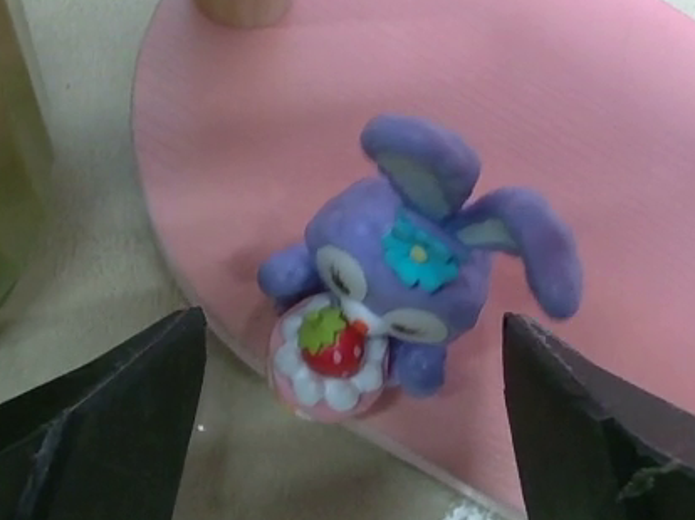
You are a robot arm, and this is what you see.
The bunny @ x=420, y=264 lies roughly 42 mm from the fingertips.
